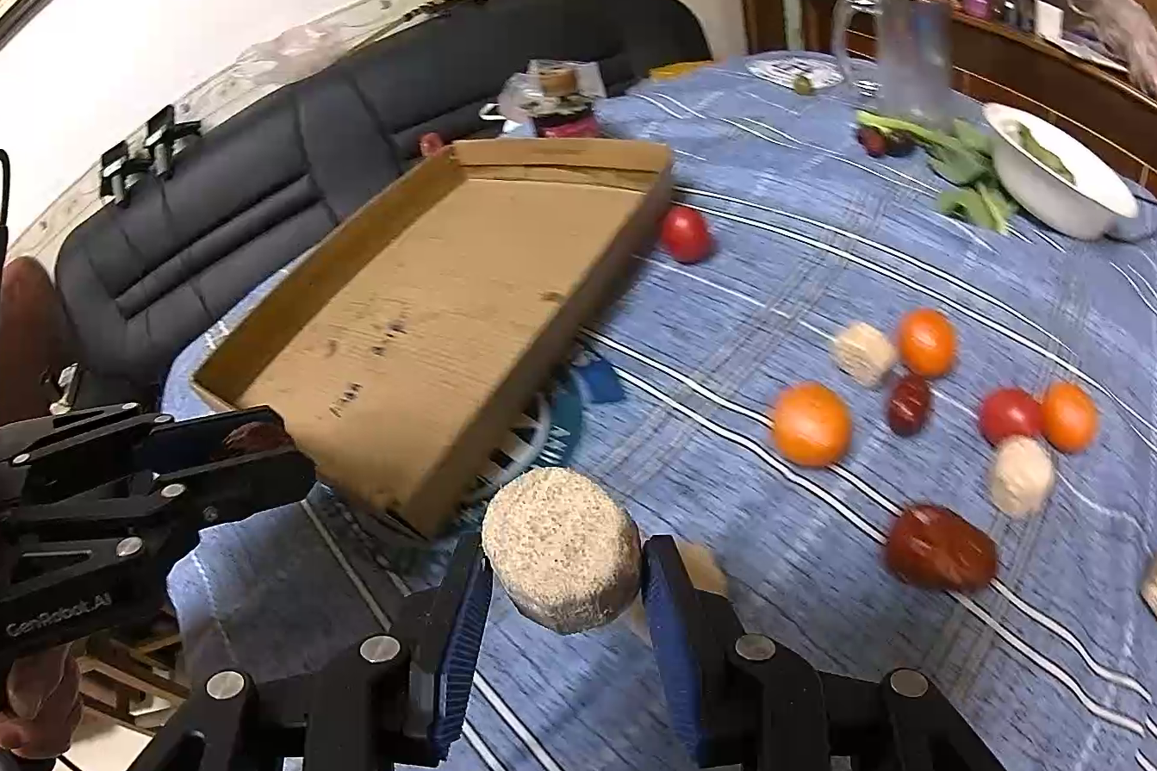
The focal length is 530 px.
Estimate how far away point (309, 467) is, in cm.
15.9
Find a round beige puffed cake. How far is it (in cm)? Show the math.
Pixel: (562, 551)
Edges: (521, 478), (609, 623)
Apparent size = √((609 - 521)² + (623 - 478)²) = 170 px
Real size ≈ 3.6 cm
Distance from the camera = focal length · real size / apparent size = 530 · 3.6 / 170 = 11.2 cm
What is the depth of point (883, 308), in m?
0.247
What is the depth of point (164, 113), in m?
0.878
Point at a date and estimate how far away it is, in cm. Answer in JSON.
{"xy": [252, 437], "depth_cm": 16.1}
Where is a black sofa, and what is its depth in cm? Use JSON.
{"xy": [274, 181], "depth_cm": 99.3}
